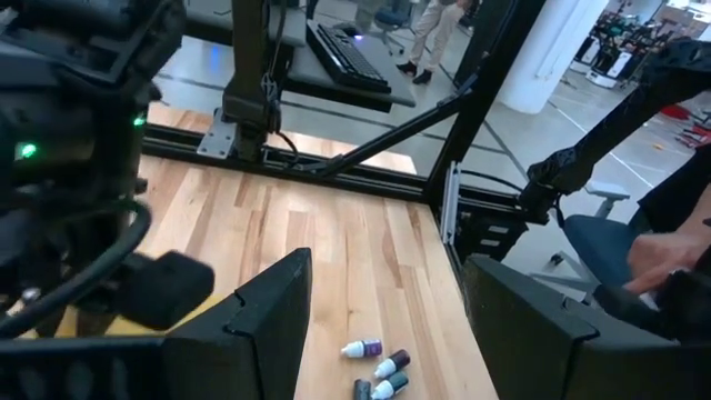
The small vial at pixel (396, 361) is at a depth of 41.8 cm.
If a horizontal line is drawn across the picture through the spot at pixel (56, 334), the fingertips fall above it.
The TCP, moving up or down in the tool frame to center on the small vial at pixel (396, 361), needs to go 26.1 cm down.
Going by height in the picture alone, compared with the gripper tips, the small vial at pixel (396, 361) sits lower.
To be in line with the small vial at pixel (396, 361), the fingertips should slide 3.2 cm right.
